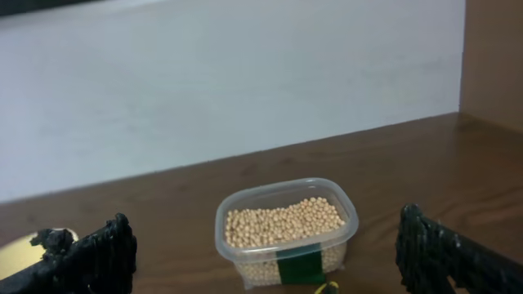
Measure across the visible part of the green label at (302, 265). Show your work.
Real size: about 4.6 cm
Endpoints: (279, 269), (321, 263)
Size in pixels = sqrt((321 - 279)^2 + (269 - 263)^2) = 42 px
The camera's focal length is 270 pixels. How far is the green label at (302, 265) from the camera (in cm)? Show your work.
Depth = focal length * real size / size in pixels = 270 * 4.6 / 42 = 29.6 cm
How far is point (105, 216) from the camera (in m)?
0.508
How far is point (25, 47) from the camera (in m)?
0.515
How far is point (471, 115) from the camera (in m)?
0.634
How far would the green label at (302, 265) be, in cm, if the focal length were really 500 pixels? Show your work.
Depth = focal length * real size / size in pixels = 500 * 4.6 / 42 = 54.8 cm
